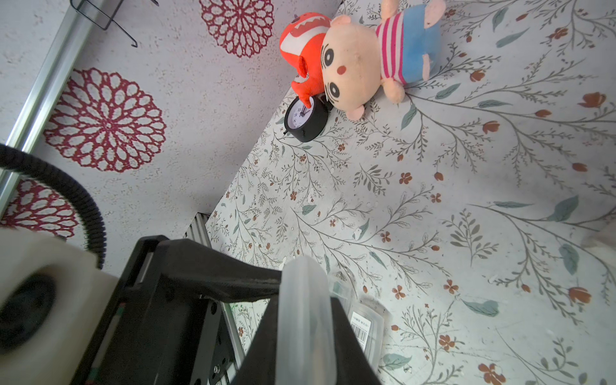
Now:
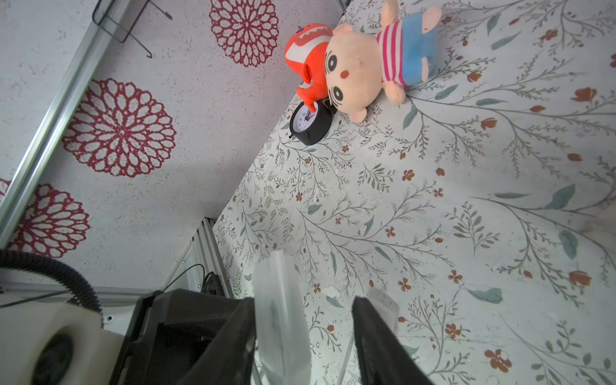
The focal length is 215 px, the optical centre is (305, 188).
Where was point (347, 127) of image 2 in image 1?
[344, 125]
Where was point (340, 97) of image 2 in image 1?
[336, 94]
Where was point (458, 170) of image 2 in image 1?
[457, 176]
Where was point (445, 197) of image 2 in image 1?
[443, 203]
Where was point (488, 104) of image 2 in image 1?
[490, 106]
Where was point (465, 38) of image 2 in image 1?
[469, 34]
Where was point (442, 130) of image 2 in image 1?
[442, 132]
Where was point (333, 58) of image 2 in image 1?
[330, 52]
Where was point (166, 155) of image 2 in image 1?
[156, 149]
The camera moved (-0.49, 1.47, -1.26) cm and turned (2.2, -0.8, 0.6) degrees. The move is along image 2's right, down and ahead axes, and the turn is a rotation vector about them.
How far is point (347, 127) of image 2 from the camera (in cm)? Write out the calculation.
Match in image 1: (344, 125)
Lens distortion: small
With the camera's turn undone = (344, 125) rotated by (-2.2, 0.8, -0.6) degrees = (346, 133)
Parallax in y = 133 − 127 = 6 px, too small to triangulate
Estimated depth ≈ 41.6 cm
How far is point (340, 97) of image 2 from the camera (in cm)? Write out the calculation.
Match in image 1: (336, 94)
Lens distortion: small, but non-square pixels can throw off triangulation
Estimated depth ≈ 36.4 cm
